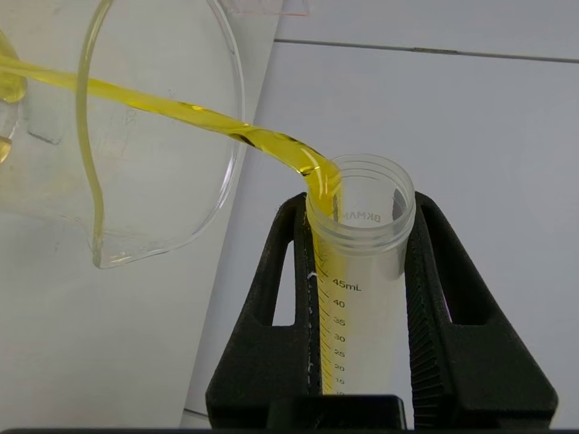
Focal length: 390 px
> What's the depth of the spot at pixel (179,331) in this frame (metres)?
0.339m
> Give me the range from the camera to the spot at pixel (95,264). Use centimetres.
23.5cm
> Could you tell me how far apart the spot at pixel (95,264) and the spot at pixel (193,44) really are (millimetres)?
170mm
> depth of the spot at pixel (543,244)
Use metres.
0.324m
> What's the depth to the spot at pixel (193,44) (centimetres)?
29.6cm
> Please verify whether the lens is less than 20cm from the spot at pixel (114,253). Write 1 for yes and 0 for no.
0
